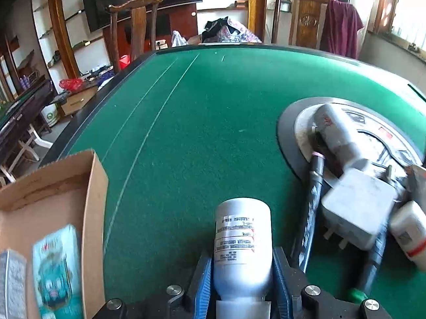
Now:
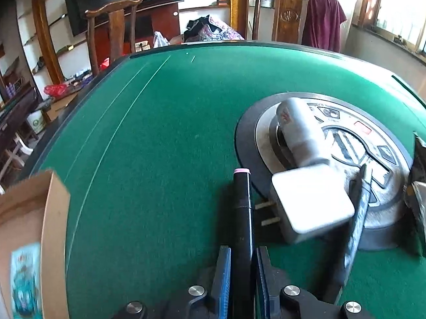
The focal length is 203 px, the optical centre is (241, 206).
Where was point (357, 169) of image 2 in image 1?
[383, 169]
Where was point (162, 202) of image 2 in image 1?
[213, 187]
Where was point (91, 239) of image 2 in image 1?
[135, 221]
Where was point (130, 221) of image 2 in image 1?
[180, 204]
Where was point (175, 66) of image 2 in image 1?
[206, 65]
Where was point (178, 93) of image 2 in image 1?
[215, 90]
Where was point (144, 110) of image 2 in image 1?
[183, 103]
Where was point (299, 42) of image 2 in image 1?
[317, 47]
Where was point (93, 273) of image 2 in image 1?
[137, 255]
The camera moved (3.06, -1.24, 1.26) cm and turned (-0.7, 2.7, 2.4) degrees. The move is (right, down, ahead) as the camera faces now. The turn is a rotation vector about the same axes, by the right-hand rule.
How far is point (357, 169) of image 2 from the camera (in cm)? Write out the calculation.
Same point in image 1: (383, 169)
Lens distortion: too large to triangulate
Depth by eye ≈ 17.5 cm
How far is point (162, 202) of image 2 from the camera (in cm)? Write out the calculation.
Same point in image 1: (213, 187)
Lens distortion: too large to triangulate
Depth by eye ≈ 15.0 cm
